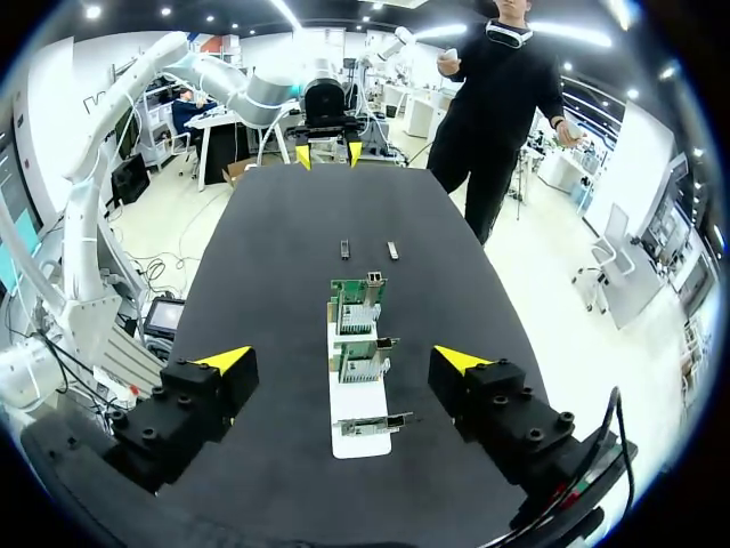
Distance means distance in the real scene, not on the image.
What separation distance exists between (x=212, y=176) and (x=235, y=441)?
259.5cm

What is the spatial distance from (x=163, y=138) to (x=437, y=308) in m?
4.287

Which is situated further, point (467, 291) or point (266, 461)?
point (467, 291)

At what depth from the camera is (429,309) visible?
421 millimetres

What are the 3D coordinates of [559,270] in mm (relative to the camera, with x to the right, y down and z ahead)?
(1970, 29, 1661)

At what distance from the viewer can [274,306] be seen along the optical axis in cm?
41.0

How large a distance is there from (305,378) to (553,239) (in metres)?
2.893

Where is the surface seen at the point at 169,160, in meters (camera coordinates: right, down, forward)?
(-2.937, -1.717, 2.773)

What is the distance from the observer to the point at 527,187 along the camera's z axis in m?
2.384

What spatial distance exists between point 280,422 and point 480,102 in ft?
3.945

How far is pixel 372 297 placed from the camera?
292 mm

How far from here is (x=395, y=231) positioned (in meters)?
0.566

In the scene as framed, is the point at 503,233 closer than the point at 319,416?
No

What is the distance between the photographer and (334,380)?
1.076 ft

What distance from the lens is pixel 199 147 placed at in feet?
6.221

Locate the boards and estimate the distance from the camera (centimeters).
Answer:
[364,363], 26.3 centimeters

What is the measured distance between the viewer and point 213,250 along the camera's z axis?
494 mm

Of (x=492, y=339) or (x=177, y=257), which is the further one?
(x=177, y=257)
